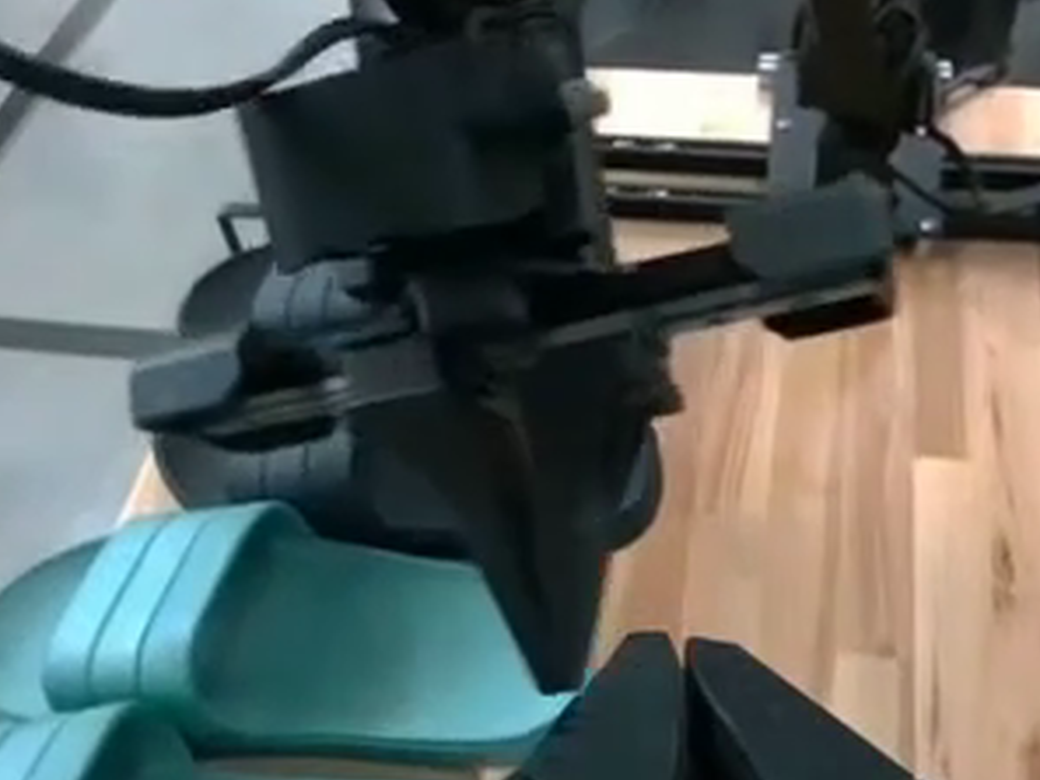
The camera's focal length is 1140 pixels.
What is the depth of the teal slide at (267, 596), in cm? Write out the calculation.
Real size ≈ 10.2 cm
Opposite edges: (261, 755), (271, 507)
Apparent size = √((271 − 261)² + (755 − 507)²) = 248 px
Distance from the camera = focal length × real size / apparent size = 1140 × 10.2 / 248 = 46.9 cm
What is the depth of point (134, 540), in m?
0.473
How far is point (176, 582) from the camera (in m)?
0.444
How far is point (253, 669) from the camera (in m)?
0.460
